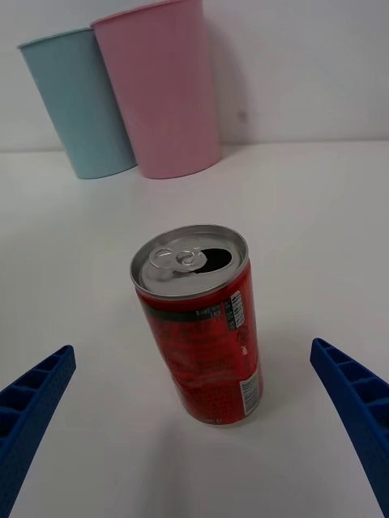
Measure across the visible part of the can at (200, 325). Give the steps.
Physical size ≈ 4.8 cm
Edges: (152, 330), (254, 320)
Size in the image = √((254 − 152)² + (330 − 320)²) = 102 px
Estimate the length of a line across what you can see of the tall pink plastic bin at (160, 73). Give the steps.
Physical size ≈ 14.3 cm
Edges: (118, 104), (210, 77)
Size in the image = √((210 − 118)² + (104 − 77)²) = 96 px
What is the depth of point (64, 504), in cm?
16.3
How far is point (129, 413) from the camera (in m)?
0.197
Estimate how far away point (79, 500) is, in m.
0.163
